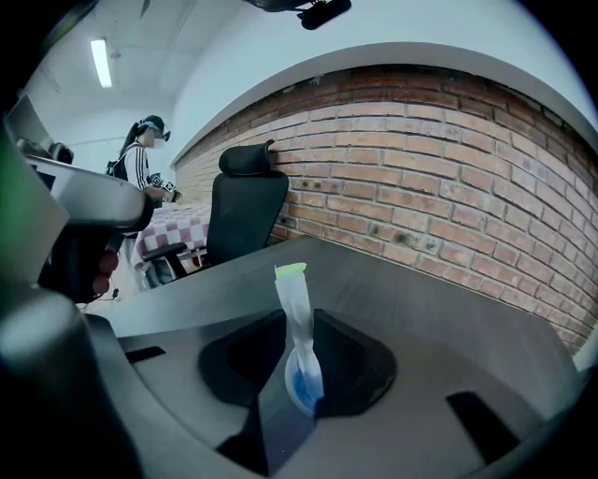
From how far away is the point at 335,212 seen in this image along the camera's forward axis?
49.1cm

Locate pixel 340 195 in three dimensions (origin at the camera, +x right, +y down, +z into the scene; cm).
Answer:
(14.4, -15.7, 46.5)

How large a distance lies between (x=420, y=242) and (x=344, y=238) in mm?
249

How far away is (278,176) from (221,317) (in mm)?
499

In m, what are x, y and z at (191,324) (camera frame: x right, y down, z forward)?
(-0.166, 0.129, 0.167)

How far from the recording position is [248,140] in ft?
2.257

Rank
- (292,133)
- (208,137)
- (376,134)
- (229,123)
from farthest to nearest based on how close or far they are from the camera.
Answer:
(208,137)
(229,123)
(292,133)
(376,134)

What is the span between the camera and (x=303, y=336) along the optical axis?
101mm

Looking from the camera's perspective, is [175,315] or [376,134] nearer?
[175,315]

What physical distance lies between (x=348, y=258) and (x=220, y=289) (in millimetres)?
349

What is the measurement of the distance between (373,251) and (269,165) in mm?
492

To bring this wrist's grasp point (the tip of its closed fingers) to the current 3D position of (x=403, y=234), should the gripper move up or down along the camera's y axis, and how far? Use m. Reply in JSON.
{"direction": "up", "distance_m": 0.071}

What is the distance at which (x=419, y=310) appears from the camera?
0.218m

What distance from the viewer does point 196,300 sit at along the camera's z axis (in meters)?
0.210

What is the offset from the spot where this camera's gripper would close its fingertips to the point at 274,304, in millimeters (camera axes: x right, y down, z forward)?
(-36, 58, 123)

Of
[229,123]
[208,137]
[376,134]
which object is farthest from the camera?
[208,137]

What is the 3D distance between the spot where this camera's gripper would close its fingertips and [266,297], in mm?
157

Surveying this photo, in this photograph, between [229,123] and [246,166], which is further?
[229,123]

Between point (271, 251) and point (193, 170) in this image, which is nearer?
point (271, 251)

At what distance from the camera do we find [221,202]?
2.192 feet

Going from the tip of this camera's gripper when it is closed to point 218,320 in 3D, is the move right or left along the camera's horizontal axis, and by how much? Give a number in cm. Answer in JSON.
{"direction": "left", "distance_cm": 11.9}

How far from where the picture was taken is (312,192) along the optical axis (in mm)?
530

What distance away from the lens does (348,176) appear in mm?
432

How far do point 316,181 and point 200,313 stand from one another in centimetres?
52.2

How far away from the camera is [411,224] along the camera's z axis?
1.148 feet

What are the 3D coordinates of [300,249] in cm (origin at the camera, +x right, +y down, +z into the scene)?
(0.4, 2.9, 44.8)

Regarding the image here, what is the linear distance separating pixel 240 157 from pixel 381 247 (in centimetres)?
67.4
